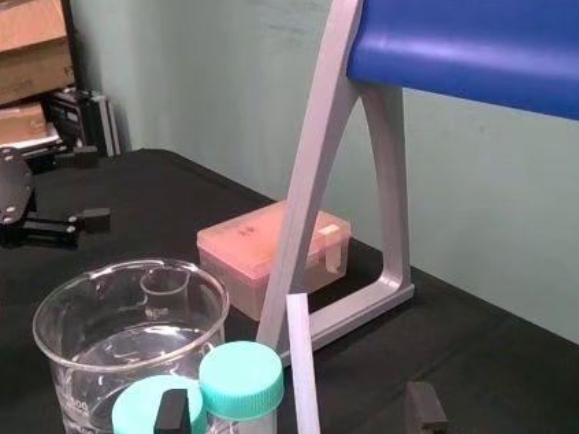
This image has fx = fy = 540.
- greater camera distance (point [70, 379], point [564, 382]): Point [564, 382]
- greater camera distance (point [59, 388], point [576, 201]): Point [576, 201]
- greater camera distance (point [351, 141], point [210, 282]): Point [351, 141]
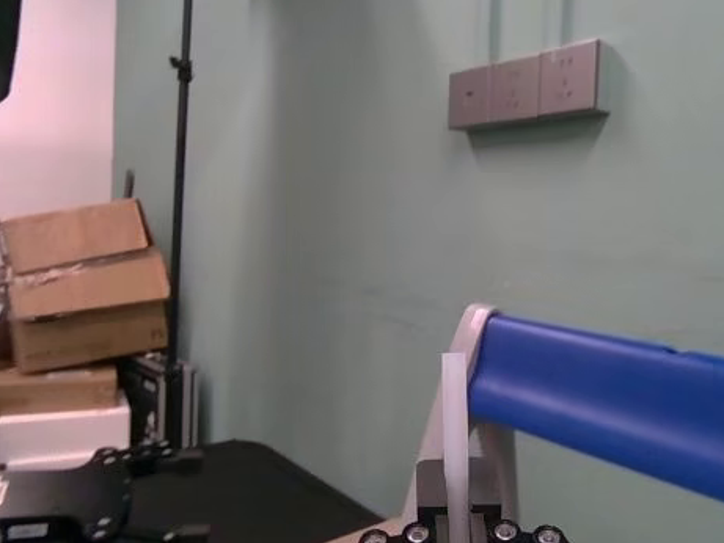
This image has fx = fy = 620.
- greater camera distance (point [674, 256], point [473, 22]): Point [473, 22]
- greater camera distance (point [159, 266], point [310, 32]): Point [159, 266]
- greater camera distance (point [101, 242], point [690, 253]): Point [101, 242]
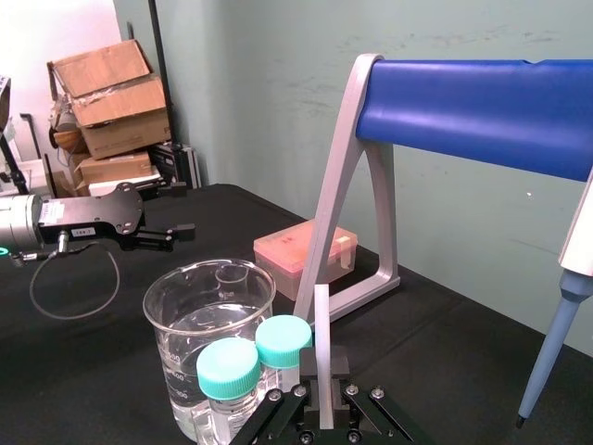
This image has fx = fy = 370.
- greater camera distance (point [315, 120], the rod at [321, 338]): Point [315, 120]
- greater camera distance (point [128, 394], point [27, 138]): Point [27, 138]
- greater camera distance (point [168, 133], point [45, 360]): Point [168, 133]
